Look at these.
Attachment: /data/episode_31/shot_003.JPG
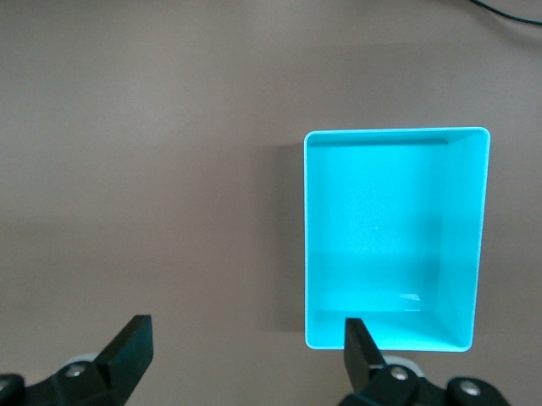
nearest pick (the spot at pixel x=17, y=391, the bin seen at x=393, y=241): The spot at pixel x=17, y=391
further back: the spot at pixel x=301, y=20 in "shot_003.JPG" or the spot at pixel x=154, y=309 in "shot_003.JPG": The spot at pixel x=154, y=309 in "shot_003.JPG"
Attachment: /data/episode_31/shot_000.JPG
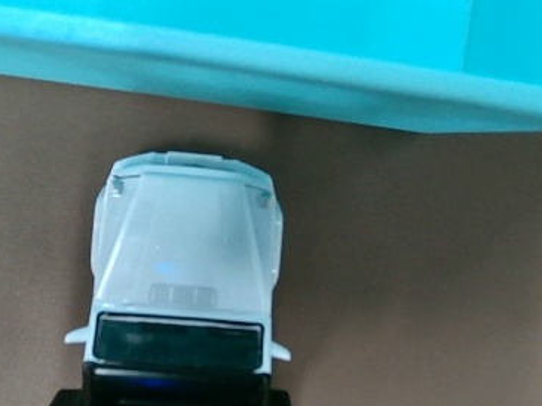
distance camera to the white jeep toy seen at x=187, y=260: 14.5cm
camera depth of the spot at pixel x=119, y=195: 14.7cm
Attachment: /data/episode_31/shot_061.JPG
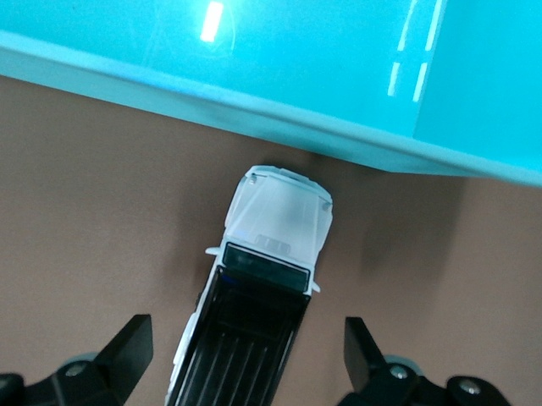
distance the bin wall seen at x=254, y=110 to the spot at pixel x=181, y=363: 11.5cm
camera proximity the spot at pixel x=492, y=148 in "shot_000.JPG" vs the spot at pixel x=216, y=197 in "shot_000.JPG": The spot at pixel x=216, y=197 in "shot_000.JPG"
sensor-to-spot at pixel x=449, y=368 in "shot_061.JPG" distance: 19.7cm
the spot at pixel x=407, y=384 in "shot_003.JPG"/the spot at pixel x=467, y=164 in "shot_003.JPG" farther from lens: The spot at pixel x=467, y=164 in "shot_003.JPG"
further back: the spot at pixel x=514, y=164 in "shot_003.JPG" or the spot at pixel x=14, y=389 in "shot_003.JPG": The spot at pixel x=514, y=164 in "shot_003.JPG"
